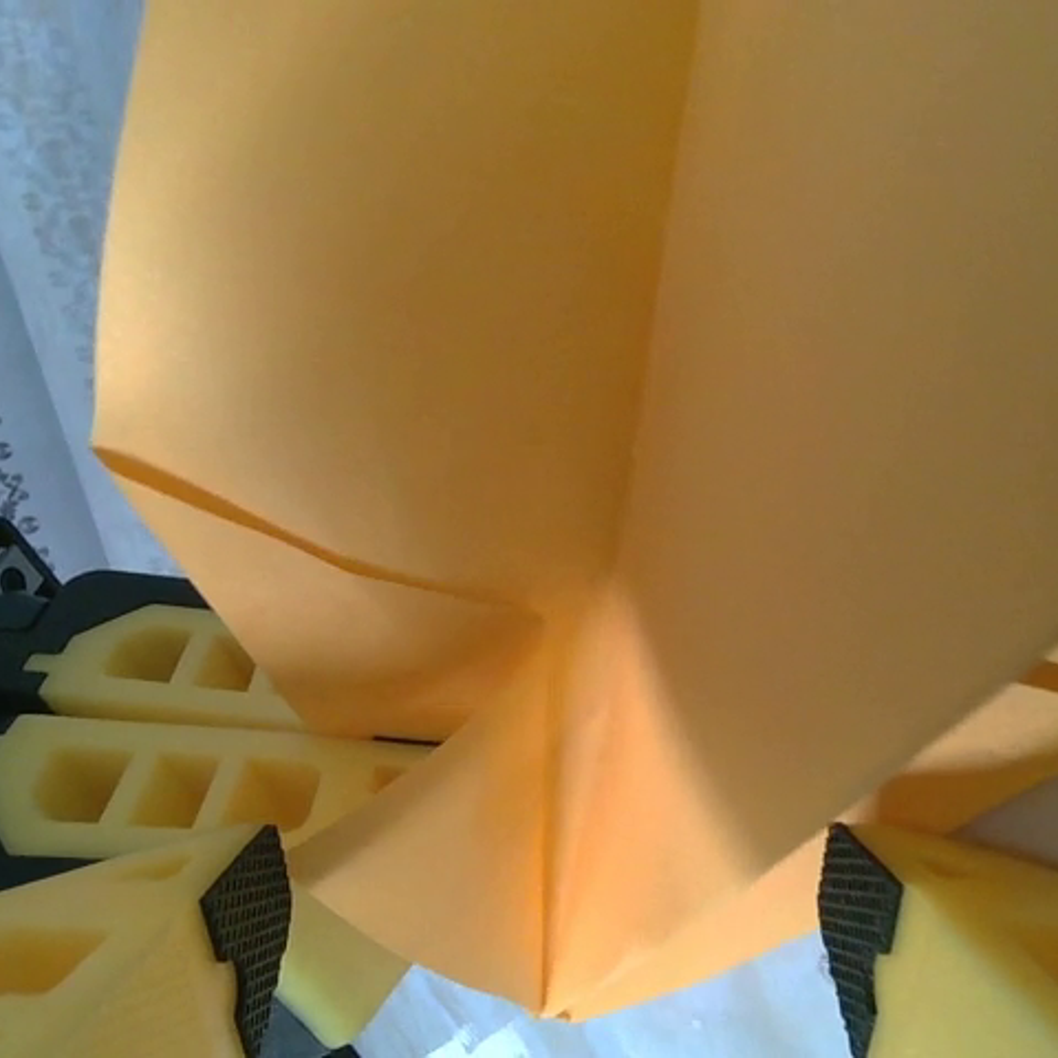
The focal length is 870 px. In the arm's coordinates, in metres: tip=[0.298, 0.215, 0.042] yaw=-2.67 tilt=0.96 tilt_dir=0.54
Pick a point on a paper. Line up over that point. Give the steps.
Paper: pixel (651, 397)
Spot straight below the gripper: (634, 821)
Offset right in the image ≈ -0.011 m
Offset up in the image ≈ 0.045 m
Image right, in the arm's axes = (cos(yaw), sin(yaw)) = (cos(-2.67), sin(-2.67)) = (-0.891, -0.454)
Image up, in the arm's axes = (-sin(yaw), cos(yaw)) = (0.454, -0.891)
Move = offset right × image right + offset up × image up = -0.011 × (-0.891, -0.454) + 0.045 × (0.454, -0.891) = (0.030, -0.035) m
Target = tip + move = (0.298, 0.215) + (0.030, -0.035) = (0.328, 0.180) m
Length of the move = √(0.030² + (-0.035)²) = 0.046 m
Lined up already (within 0.02 m)? 0.046 ≥ 0.02, so no
